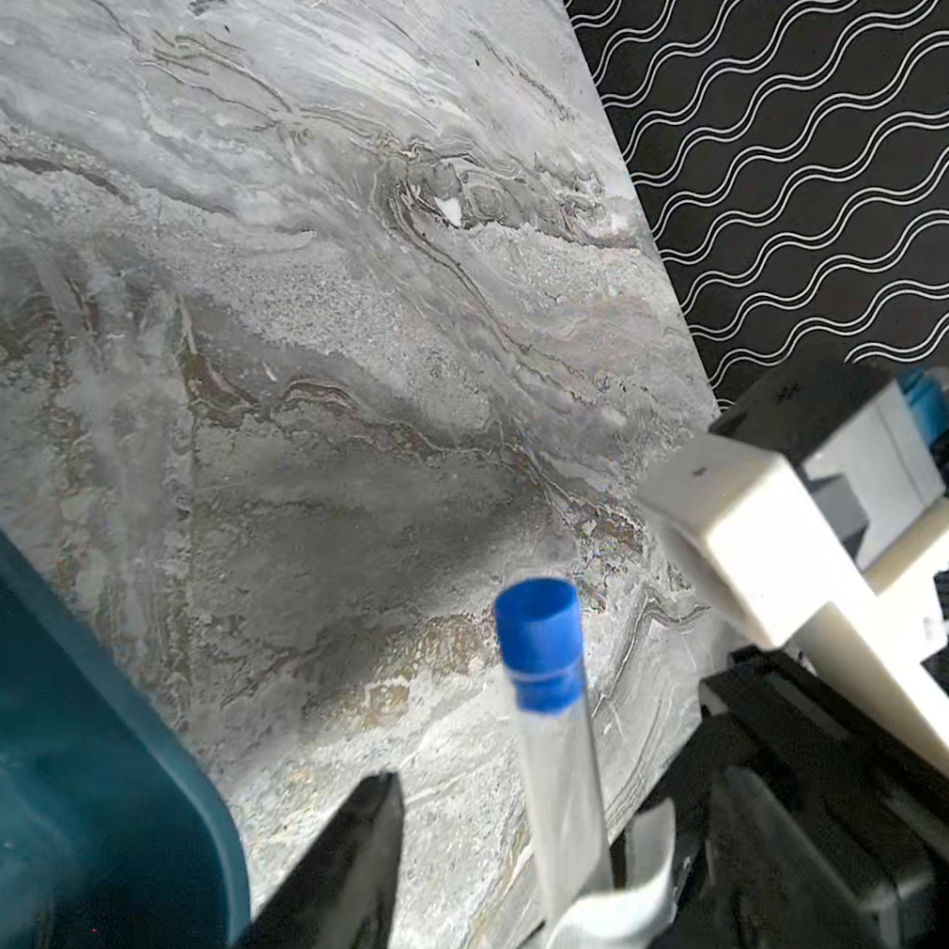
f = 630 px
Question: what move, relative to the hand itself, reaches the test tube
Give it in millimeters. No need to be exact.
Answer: 5 millimetres to the left, 12 millimetres up, 30 millimetres forward

